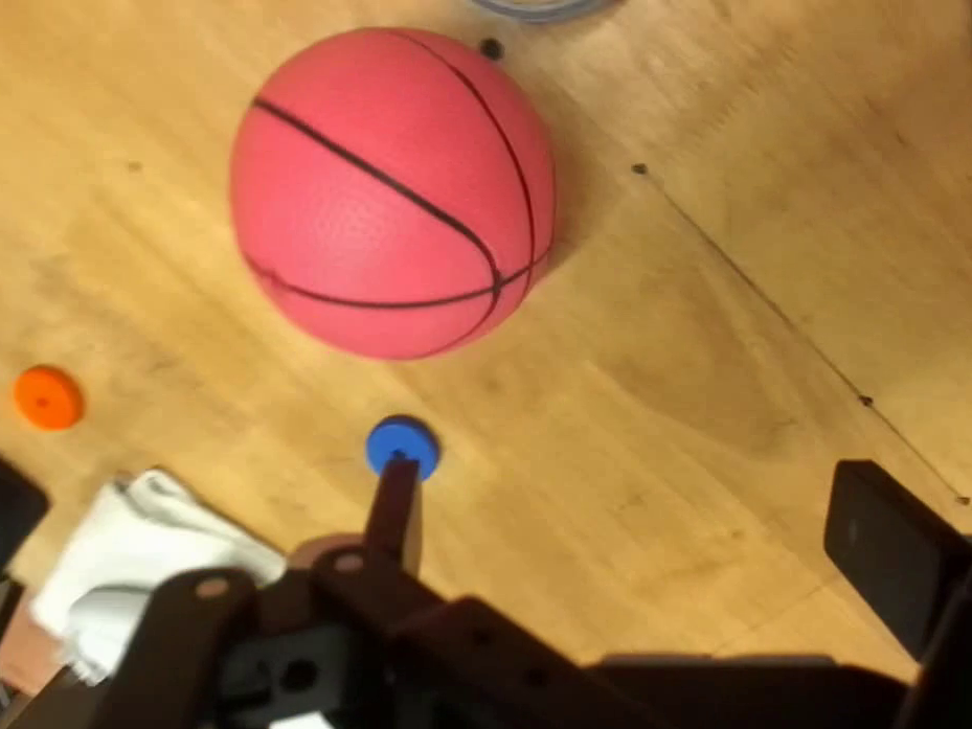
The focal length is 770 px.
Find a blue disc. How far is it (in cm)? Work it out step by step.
Location: (399, 437)
Endpoints: (366, 441), (440, 452)
Size in the image = sqrt((440 - 366)^2 + (452 - 441)^2) = 75 px
True size: about 3.8 cm
Distance from the camera = focal length * true size / size in the image = 770 * 3.8 / 75 = 39.0 cm
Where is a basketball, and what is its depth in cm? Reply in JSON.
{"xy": [393, 165], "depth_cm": 21.6}
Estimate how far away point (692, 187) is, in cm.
32.3
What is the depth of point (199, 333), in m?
0.397
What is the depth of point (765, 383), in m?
0.351
